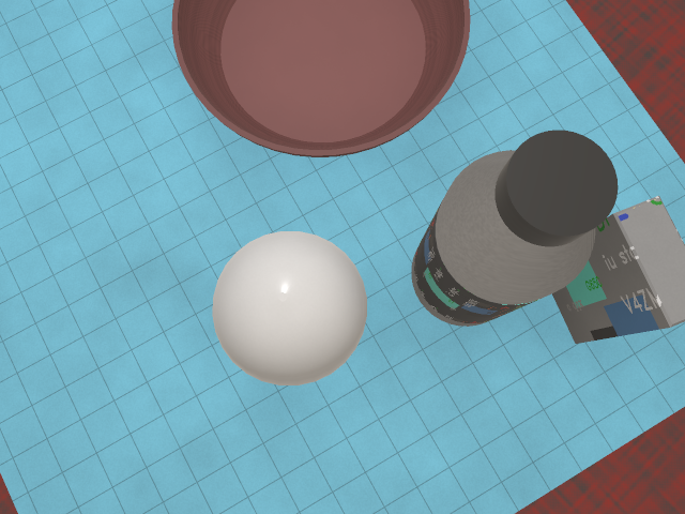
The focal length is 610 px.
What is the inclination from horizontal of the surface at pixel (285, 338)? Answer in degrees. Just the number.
27
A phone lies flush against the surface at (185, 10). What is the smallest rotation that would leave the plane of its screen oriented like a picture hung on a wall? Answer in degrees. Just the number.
19
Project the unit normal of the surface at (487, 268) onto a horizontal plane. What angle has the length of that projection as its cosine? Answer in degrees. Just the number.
25
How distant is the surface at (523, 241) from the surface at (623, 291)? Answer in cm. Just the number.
7.5
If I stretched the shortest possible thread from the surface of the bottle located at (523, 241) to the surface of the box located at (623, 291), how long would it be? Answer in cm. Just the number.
1.0
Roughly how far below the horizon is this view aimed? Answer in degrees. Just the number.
78
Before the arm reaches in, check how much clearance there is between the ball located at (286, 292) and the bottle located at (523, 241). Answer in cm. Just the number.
2.6
